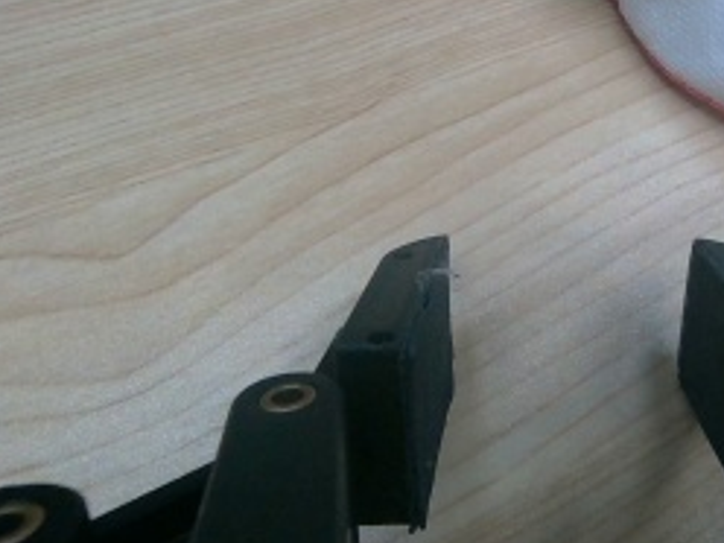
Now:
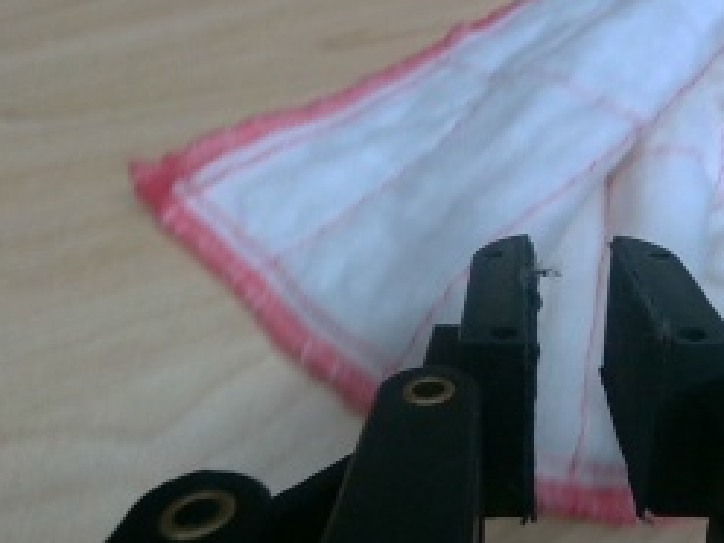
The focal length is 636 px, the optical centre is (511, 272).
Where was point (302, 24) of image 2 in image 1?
out of view
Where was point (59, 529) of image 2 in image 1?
[21, 351]
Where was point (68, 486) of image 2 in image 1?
[31, 309]
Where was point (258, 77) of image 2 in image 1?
out of view
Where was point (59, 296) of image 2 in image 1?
[22, 128]
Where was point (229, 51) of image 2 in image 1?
out of view
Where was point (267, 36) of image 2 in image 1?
out of view
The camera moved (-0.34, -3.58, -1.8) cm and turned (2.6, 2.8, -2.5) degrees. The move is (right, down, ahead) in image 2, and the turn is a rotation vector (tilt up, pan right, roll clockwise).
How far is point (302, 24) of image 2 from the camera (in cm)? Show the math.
In image 1: out of view, so can't triangulate
Depth by eye ≈ 20.8 cm
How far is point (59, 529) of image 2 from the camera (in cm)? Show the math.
In image 1: (21, 351)
Lens distortion: small
Corrected for the turn = (21, 351) rotated by (-2.6, -2.8, 2.5) degrees = (-38, 361)
Shift in y = 361 − 529 = -168 px
Pixels from centre = 361 − 272 = 89 px
Depth = (focal length × move down − pixels from centre × move ahead) / shift = (636 × (-3.58) − 89 × (-1.8)) / (-168) = (-2276.88 − (-160.2)) / (-168) = -2116.68 / (-168) = 12.6 cm
